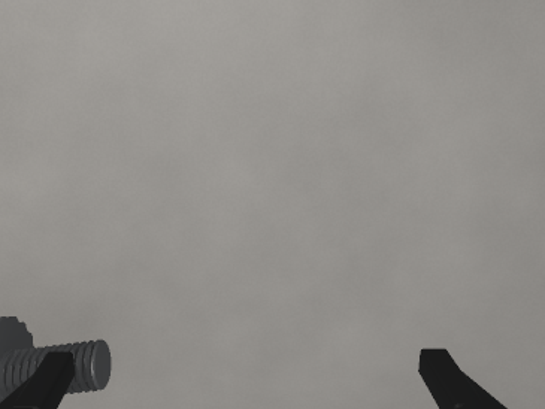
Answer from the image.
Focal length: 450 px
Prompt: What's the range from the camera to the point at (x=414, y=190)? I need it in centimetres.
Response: 15.6 centimetres from the camera.

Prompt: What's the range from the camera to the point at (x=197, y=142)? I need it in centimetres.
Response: 14.6 centimetres from the camera.

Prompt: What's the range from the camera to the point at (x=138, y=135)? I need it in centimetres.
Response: 14.4 centimetres from the camera.

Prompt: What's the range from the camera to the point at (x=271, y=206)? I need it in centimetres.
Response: 15.5 centimetres from the camera.

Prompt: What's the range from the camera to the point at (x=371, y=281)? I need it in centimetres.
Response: 16.6 centimetres from the camera.

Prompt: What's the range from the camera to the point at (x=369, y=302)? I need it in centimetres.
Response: 16.9 centimetres from the camera.

